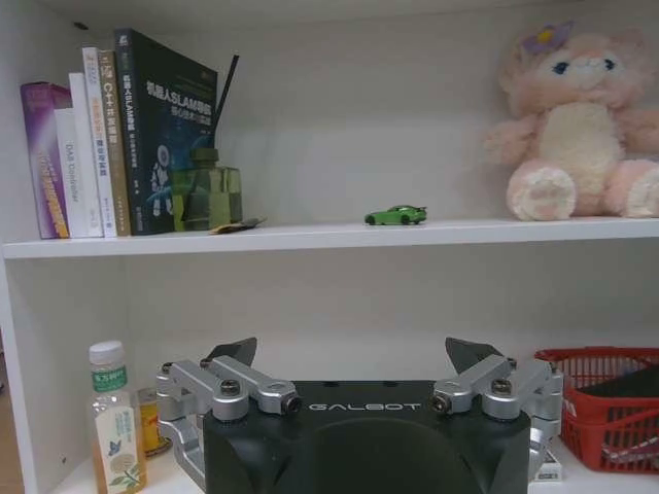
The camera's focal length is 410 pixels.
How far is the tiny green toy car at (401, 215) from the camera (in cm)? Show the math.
Actual size ≈ 7.4 cm
Edges: (368, 215), (425, 215)
Apparent size = 425 − 368 = 57 px
Depth = focal length × actual size / apparent size = 410 × 7.4 / 57 = 53.2 cm
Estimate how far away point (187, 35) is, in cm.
66.2
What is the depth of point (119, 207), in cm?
52.2
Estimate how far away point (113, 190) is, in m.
0.520
